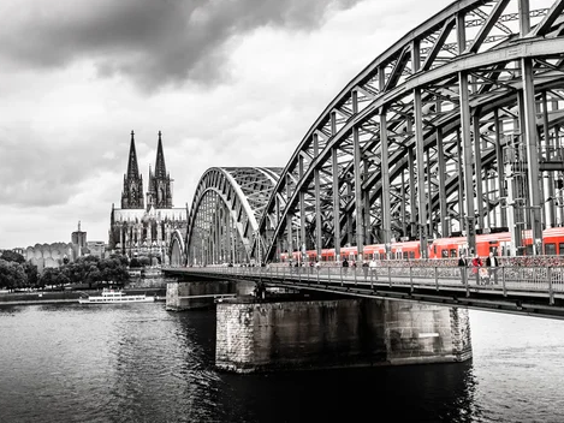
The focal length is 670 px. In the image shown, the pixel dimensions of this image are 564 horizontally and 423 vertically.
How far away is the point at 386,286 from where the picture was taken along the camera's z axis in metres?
31.2

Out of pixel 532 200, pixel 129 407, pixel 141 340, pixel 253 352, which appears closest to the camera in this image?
pixel 532 200

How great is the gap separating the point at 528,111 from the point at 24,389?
35141 millimetres

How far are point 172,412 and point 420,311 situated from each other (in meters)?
19.4

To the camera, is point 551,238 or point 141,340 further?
point 141,340

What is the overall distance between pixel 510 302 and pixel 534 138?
11155 mm

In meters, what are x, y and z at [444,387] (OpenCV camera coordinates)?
(9.66, 10.49, 40.15)

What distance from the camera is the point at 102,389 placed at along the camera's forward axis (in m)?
43.4

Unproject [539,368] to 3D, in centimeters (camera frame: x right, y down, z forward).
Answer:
(1694, 1034, 4454)

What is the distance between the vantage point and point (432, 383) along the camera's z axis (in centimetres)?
4133

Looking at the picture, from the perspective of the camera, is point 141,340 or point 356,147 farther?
point 141,340

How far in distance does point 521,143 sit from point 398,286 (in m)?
9.58

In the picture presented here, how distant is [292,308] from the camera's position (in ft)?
153

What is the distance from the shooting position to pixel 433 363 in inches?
1866

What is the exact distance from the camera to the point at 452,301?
25811 millimetres

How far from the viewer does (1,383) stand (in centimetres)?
4614

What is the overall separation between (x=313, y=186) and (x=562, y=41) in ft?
160

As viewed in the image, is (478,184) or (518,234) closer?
(518,234)

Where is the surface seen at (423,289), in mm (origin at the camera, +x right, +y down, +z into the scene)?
(5896, 3225, 27982)

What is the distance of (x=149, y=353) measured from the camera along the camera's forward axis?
5921 centimetres

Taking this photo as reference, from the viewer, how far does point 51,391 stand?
142ft

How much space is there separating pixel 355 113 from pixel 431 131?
7.87 meters

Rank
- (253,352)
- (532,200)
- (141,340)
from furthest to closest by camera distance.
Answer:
1. (141,340)
2. (253,352)
3. (532,200)
